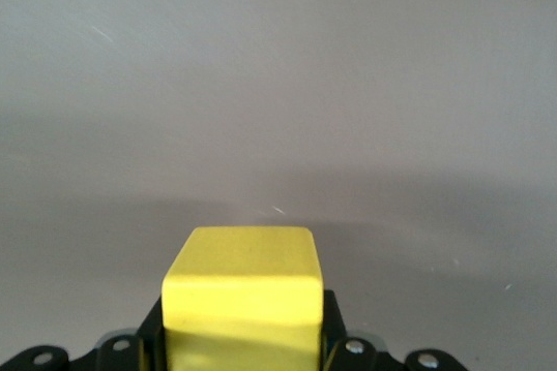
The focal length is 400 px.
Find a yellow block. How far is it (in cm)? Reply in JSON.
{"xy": [244, 285], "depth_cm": 12.1}
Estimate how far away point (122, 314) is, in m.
0.267
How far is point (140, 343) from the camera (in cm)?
11.6
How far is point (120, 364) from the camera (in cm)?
10.7
